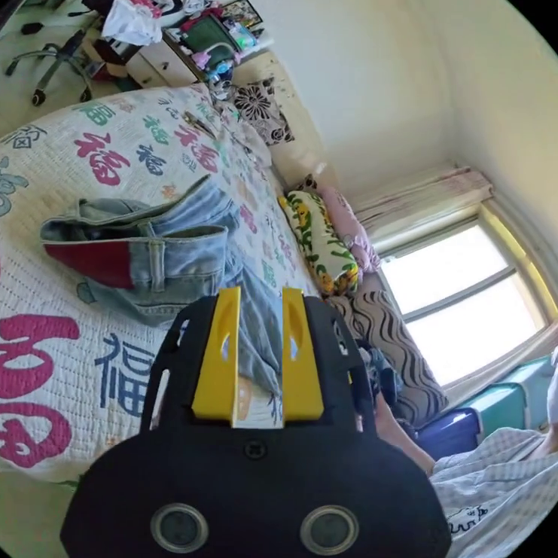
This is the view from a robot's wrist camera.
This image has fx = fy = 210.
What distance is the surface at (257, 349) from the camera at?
488 millimeters.
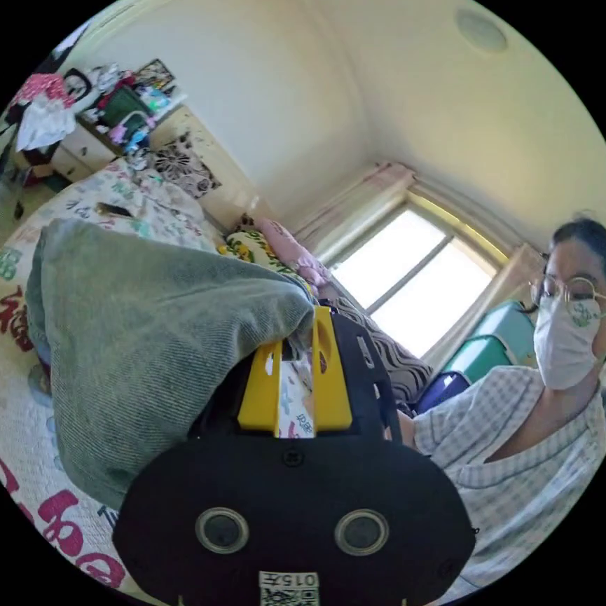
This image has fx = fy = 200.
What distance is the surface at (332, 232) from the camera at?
2287 millimeters.
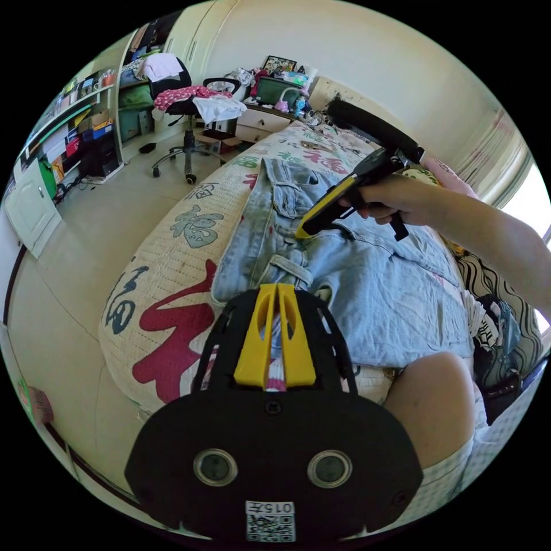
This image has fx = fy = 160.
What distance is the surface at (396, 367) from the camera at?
213 millimeters.
